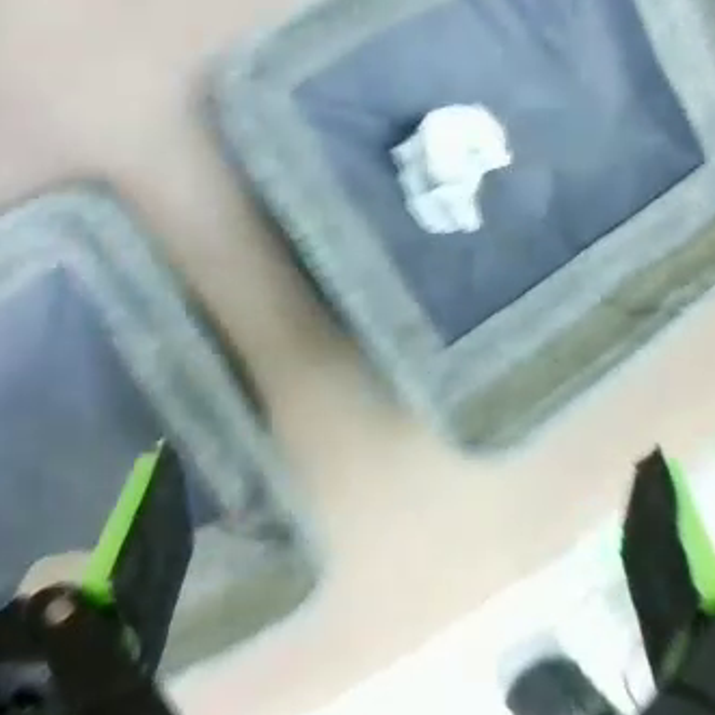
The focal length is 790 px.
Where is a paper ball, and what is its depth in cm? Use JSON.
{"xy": [450, 167], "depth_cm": 35.3}
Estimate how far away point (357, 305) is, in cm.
32.0
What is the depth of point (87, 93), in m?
0.359
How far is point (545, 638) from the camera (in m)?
0.662
